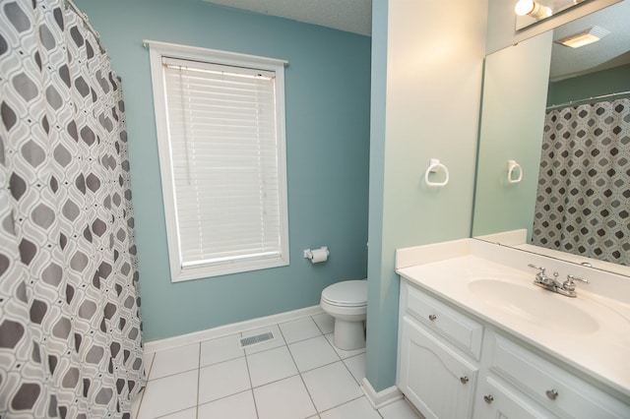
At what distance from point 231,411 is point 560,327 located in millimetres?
1668

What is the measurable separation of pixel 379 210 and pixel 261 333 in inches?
59.6

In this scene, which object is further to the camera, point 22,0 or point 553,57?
point 553,57

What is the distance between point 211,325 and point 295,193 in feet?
4.28

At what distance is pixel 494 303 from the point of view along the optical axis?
1167 millimetres

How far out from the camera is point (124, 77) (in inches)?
61.8

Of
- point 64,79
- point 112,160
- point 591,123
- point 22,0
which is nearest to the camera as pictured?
point 22,0

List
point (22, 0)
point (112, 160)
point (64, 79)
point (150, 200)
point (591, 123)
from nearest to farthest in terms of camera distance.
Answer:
point (22, 0) < point (64, 79) < point (591, 123) < point (112, 160) < point (150, 200)

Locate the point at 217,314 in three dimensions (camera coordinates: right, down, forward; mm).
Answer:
(-812, 869, 1963)

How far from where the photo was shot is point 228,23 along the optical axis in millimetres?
1729

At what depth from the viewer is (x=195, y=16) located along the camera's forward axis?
1649mm

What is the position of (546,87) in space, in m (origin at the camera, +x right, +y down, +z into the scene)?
(1.18, -0.62, 1.20)

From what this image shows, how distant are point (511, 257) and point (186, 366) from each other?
2.19 m

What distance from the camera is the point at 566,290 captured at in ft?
3.31

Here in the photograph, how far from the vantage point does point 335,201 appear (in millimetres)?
2223

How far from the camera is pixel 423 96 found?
1.24m

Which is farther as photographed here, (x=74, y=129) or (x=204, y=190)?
(x=204, y=190)

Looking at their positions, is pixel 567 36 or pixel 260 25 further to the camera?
pixel 260 25

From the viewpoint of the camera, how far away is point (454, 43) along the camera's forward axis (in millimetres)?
1287

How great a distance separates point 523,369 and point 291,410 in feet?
3.84

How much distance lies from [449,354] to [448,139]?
1101 millimetres

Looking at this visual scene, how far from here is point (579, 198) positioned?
3.72 ft

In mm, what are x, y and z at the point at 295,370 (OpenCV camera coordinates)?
(-132, 1108, 1630)
